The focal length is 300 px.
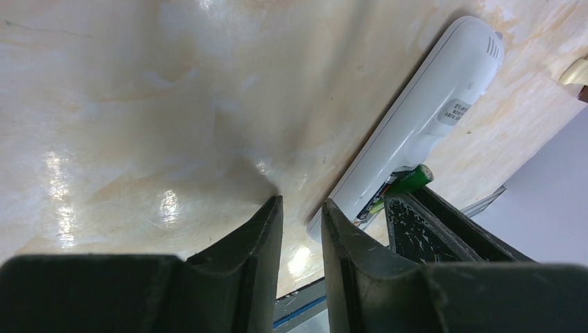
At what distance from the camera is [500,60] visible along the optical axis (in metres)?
0.131

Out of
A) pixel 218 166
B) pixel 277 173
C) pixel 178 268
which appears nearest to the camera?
pixel 178 268

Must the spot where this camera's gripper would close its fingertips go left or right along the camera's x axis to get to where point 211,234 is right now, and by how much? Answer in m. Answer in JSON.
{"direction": "left", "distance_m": 0.041}

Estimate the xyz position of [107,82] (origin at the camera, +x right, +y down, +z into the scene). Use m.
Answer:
(-0.045, -0.020, 0.069)

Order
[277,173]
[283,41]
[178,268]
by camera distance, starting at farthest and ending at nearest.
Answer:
[277,173]
[283,41]
[178,268]

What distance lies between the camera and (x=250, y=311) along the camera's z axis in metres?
0.066

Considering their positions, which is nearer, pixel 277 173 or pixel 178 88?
pixel 178 88

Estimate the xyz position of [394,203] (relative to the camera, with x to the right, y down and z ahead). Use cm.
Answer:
(5.1, 2.0, 15.9)

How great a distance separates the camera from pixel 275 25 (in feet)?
0.272

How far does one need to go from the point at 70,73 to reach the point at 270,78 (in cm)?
5.1

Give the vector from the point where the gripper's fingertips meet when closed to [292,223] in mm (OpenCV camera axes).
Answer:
(-4, 14, 30)

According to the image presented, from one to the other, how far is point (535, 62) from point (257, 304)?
258 millimetres

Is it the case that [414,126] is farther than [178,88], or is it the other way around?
[414,126]

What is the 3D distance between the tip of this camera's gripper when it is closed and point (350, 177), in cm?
3.4

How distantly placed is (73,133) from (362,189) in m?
0.126

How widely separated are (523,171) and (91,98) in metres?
0.761

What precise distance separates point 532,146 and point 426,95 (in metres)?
0.479

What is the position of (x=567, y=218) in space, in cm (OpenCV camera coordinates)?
(52.3, 10.2, 57.6)

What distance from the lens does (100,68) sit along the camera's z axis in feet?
0.218

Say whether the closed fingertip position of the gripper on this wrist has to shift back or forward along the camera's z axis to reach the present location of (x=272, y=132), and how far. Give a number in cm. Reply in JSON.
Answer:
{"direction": "back", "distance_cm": 3.6}

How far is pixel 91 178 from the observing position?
85 millimetres

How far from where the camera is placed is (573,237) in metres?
0.574

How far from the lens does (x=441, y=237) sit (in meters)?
0.139

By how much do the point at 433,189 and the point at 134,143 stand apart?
29.0 cm

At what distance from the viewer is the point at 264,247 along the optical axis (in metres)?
0.088

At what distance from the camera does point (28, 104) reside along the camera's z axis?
0.064 m

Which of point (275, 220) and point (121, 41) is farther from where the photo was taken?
point (275, 220)
